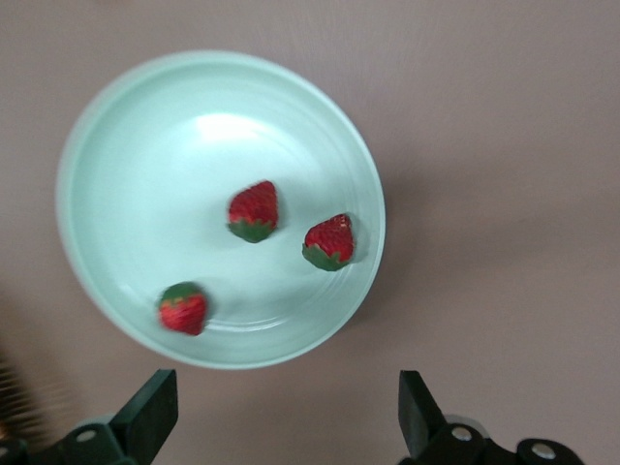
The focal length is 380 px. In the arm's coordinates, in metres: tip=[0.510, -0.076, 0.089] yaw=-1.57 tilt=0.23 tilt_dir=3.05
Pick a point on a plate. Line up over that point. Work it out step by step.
Plate: pixel (165, 165)
Where the gripper would land: (300, 283)
Offset right in the image ≈ -0.084 m
Offset up in the image ≈ 0.081 m
Image right, in the arm's axes = (cos(yaw), sin(yaw)) = (cos(-1.57), sin(-1.57)) = (0.001, -1.000)
Image up, in the arm's axes = (-sin(yaw), cos(yaw)) = (1.000, 0.001)
Move = offset right × image right + offset up × image up = -0.084 × (0.001, -1.000) + 0.081 × (1.000, 0.001) = (0.081, 0.084) m
Target = tip + move = (0.510, -0.076) + (0.081, 0.084) = (0.591, 0.008) m
Distance to move = √(0.081² + 0.084²) = 0.117 m
Lined up already (within 0.02 m)? 0.117 ≥ 0.02, so no
